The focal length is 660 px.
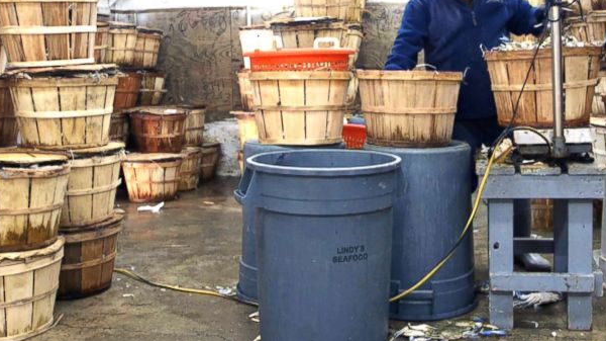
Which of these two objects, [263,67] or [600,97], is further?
[600,97]

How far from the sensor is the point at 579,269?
340 cm

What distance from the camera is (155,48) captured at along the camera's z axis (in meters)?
8.48

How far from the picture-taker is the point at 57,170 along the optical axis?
11.7ft

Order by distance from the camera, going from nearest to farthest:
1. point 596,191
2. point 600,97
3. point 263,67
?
point 596,191 → point 263,67 → point 600,97

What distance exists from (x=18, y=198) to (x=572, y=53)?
9.62 feet

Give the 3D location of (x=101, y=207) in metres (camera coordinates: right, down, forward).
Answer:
(-1.27, 0.23, 4.34)

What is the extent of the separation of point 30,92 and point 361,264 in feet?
7.78

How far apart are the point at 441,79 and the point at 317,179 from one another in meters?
1.06

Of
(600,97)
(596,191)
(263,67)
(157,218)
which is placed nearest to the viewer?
(596,191)

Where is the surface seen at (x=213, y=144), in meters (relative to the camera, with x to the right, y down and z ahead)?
(-1.17, -0.35, 8.88)

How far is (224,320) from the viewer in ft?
12.6

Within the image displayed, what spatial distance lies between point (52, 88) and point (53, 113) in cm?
15

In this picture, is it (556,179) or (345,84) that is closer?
(556,179)

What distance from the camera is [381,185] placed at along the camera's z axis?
2.99 meters

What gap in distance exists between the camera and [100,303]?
4220 millimetres

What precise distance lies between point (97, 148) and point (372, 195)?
2.12 meters

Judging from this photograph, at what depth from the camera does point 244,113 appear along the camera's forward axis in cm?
785

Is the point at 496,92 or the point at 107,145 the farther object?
the point at 107,145

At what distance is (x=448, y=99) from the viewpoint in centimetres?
359

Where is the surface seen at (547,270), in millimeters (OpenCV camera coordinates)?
(1636, 669, 4338)

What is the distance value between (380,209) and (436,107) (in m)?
0.83

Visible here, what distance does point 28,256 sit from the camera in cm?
353
